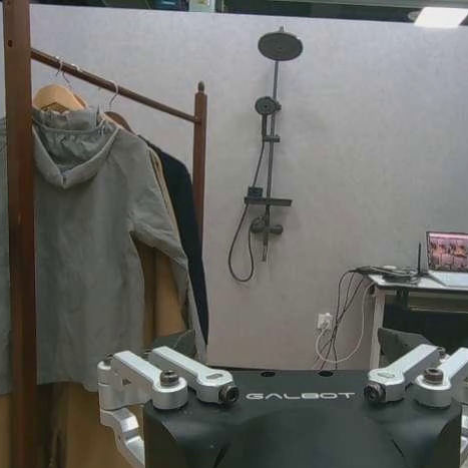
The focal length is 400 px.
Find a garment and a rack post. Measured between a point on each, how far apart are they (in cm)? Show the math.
Garment: pixel (99, 200), depth ≈ 94.9 cm
Rack post: pixel (26, 243), depth ≈ 84.7 cm
Difference in the image plane ≈ 15.4 cm
Depth difference = 94.9 - 84.7 = 10.2 cm
Distance = √(difference in the image plane² + depth difference²) = √(15.4² + 10.2²) = 18.5 cm
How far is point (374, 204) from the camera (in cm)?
237.8
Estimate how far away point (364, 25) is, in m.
2.270
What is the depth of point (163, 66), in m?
2.338
